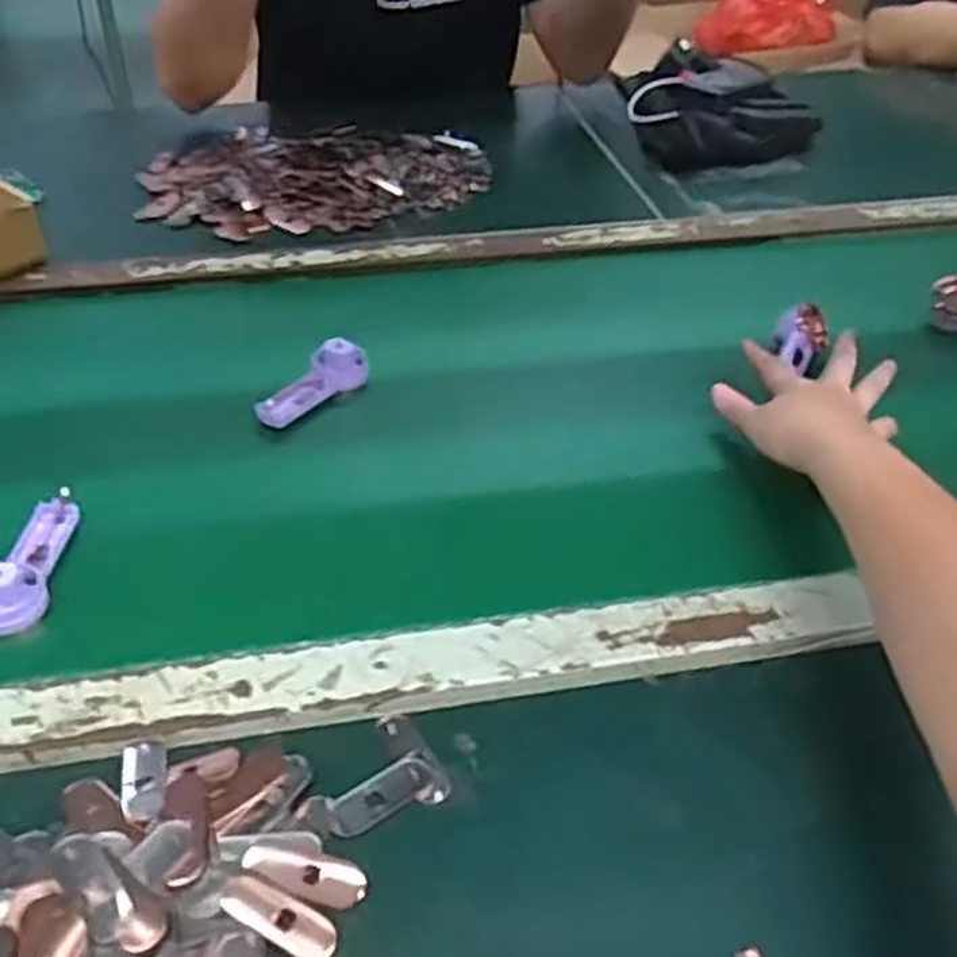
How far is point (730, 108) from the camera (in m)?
1.015
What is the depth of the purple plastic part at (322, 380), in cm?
66.6
